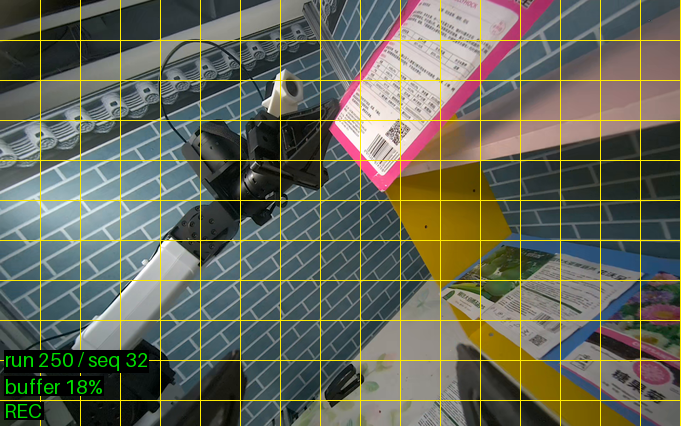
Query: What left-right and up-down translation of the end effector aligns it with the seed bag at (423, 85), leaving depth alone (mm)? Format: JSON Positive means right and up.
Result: {"right_mm": 65, "up_mm": 93}
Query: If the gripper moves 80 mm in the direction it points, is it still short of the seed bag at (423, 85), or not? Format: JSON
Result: {"result": true}
